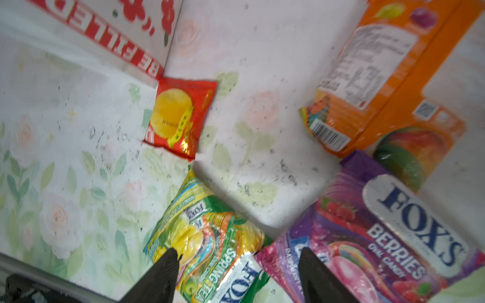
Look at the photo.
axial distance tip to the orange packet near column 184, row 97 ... 0.168 metres
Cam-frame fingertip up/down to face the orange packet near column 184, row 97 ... Up
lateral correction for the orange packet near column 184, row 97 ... Left by 0.065 metres
